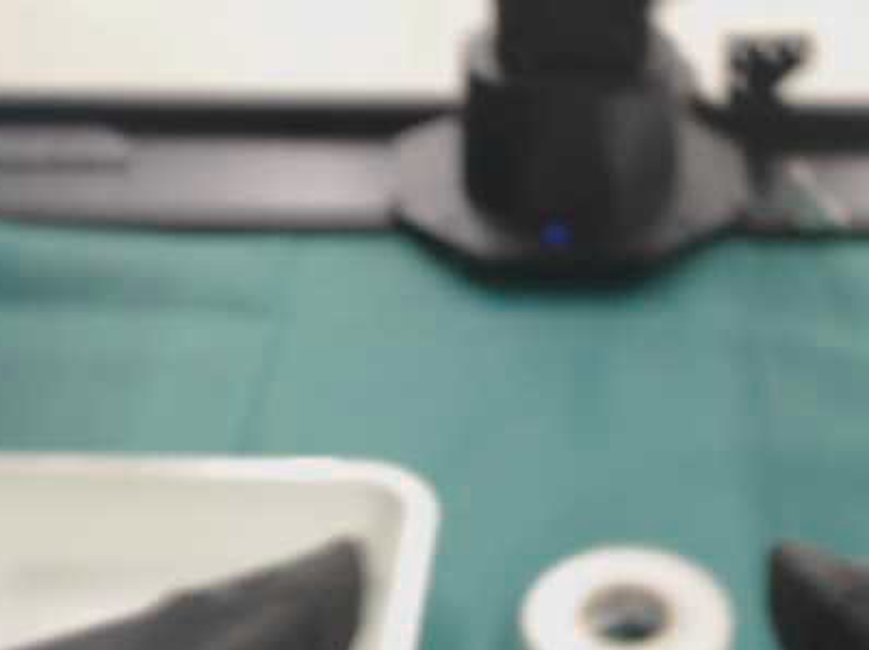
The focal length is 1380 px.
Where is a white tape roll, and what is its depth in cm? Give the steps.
Pixel: (625, 627)
Opposite edges: (523, 638), (731, 638)
Size in pixels = 731 - 523 = 208 px
Actual size ≈ 7.5 cm
Depth = focal length × actual size / size in pixels = 1380 × 7.5 / 208 = 49.8 cm
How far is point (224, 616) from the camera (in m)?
0.12
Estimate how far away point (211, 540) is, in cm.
55.1
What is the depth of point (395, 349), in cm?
68.5
